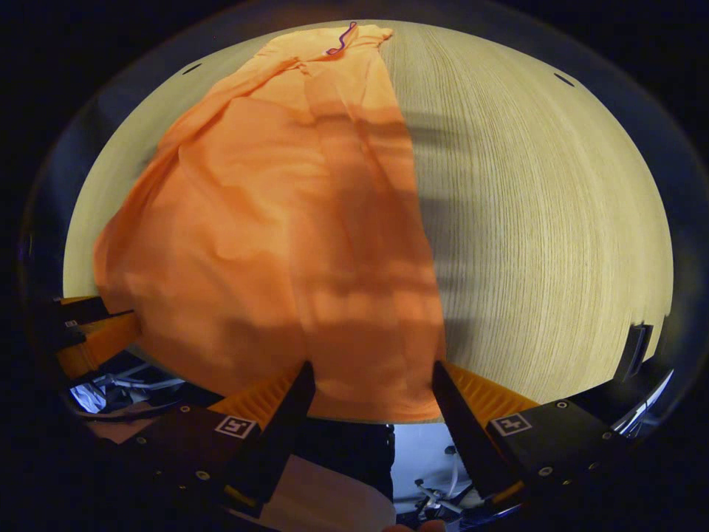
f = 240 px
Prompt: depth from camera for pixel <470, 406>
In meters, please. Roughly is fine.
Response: ~0.08 m

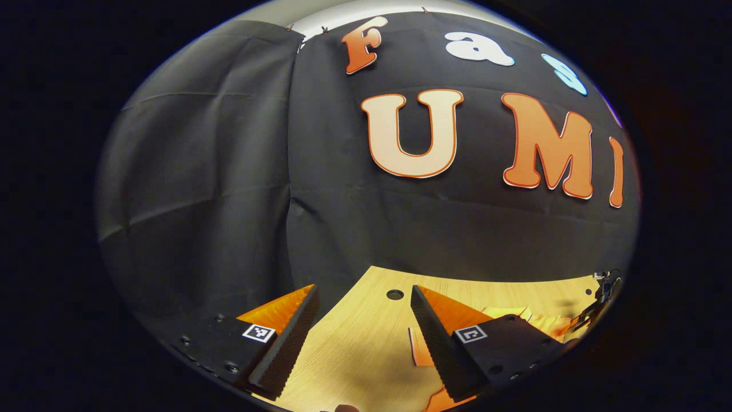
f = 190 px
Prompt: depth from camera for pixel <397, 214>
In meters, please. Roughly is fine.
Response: ~0.62 m

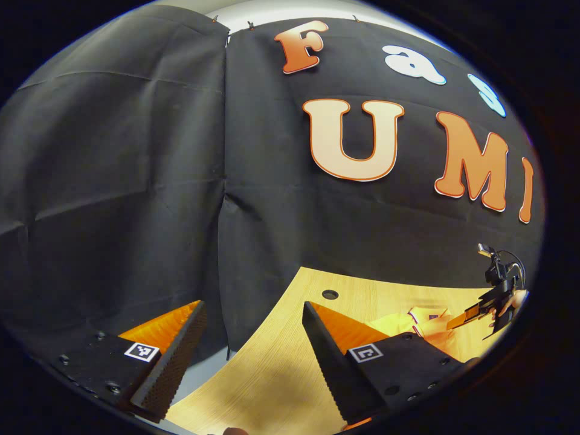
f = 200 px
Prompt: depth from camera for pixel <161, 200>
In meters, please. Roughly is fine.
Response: ~0.45 m

